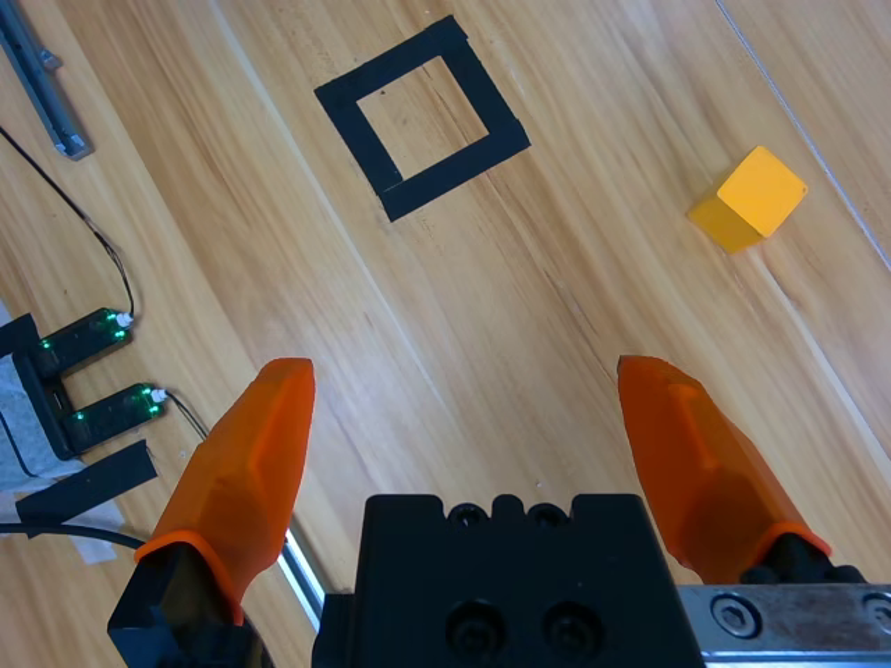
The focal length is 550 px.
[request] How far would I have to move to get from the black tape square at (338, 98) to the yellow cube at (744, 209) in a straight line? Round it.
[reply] Roughly 25 cm
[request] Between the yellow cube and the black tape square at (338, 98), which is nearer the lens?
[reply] The yellow cube
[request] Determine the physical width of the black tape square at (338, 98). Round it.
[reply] Roughly 10 cm
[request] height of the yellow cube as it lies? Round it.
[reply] Roughly 4 cm
